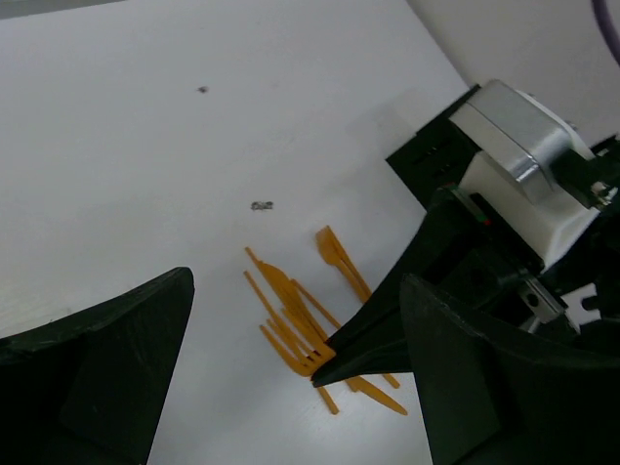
The distance from the camera to the spot at pixel 59,137 comes out to 38.8cm.
Subtracting the depth of the spot at pixel 472,103 from that of the spot at pixel 253,331 gives 25.9cm.
The spot at pixel 452,217 has a depth from the camera of 18.4cm.
In this image, the depth of the spot at pixel 250,198 is roughly 46.4cm.
In camera coordinates, the spot at pixel 200,235 has a depth of 42.2cm.
The distance from the spot at pixel 200,235 to the spot at pixel 250,198 is 7.8cm.
Relative to the camera, the spot at pixel 3,111 sits at a depth of 37.2cm.
As the crow flies, the spot at pixel 3,111 to the spot at pixel 452,217 is 42.8cm.
